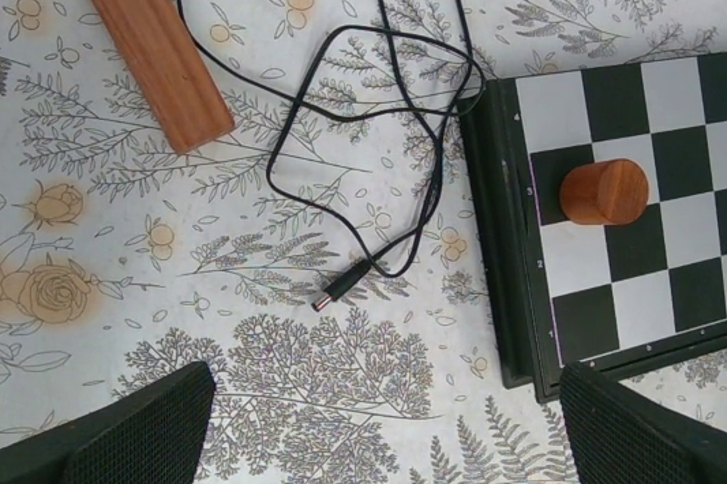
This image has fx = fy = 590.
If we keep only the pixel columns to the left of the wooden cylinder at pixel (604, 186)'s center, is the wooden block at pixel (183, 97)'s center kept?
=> yes
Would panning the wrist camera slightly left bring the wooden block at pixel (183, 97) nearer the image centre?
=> yes
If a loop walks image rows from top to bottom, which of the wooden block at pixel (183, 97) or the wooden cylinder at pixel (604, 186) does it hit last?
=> the wooden cylinder
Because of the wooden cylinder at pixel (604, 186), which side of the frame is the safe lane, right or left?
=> left
